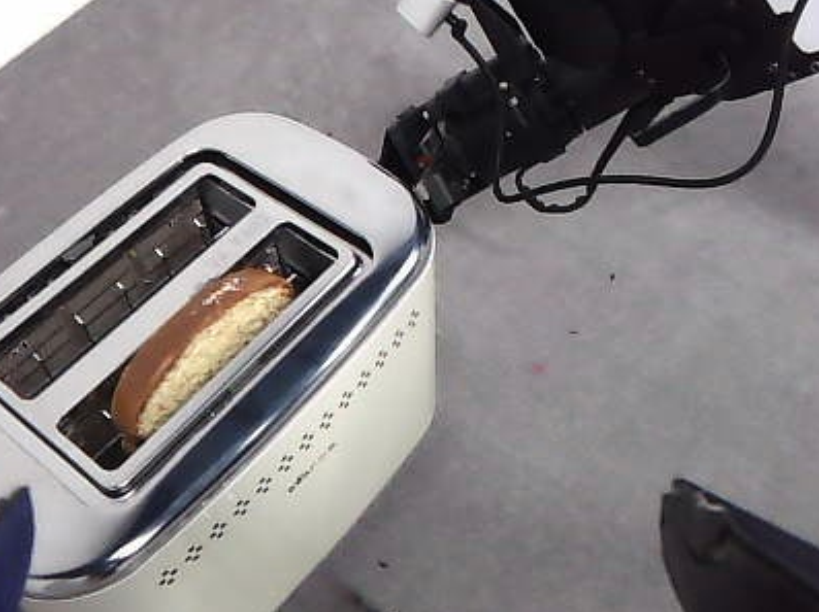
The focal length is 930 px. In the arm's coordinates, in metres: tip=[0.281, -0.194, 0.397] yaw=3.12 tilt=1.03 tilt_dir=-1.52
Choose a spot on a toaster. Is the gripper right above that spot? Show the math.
Toaster: at (176, 540)
Where the gripper would land: below the picture
Error right in the picture ~ -0.093 m
Error up in the picture ~ 0.100 m
Picture right, in the arm's axes = (cos(yaw), sin(yaw)) = (cos(3.12), sin(3.12)) = (-1.000, 0.022)
Picture up, in the arm's axes = (-sin(yaw), cos(yaw)) = (-0.022, -1.000)
Move = error right * picture right + error up * picture up = -0.093 * (-1.000, 0.022) + 0.100 * (-0.022, -1.000) = (0.091, -0.102) m
New position = tip + move = (0.281, -0.194) + (0.091, -0.102) = (0.372, -0.296) m
Distance to move = sqrt(0.091**2 + (-0.102)**2) = 0.137 m
Lined up (within 0.02 m)? 0.137 >= 0.02, so no
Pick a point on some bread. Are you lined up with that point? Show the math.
Bread: at (240, 303)
Where the gripper would land: below the picture
Error right in the picture ~ -0.070 m
Error up in the picture ~ 0.200 m
Picture right, in the arm's axes = (cos(yaw), sin(yaw)) = (cos(3.12), sin(3.12)) = (-1.000, 0.022)
Picture up, in the arm's axes = (-sin(yaw), cos(yaw)) = (-0.022, -1.000)
Move = error right * picture right + error up * picture up = -0.070 * (-1.000, 0.022) + 0.200 * (-0.022, -1.000) = (0.066, -0.202) m
New position = tip + move = (0.281, -0.194) + (0.066, -0.202) = (0.347, -0.396) m
Distance to move = sqrt(0.066**2 + (-0.202)**2) = 0.213 m
Lined up (within 0.02 m)? 0.213 >= 0.02, so no
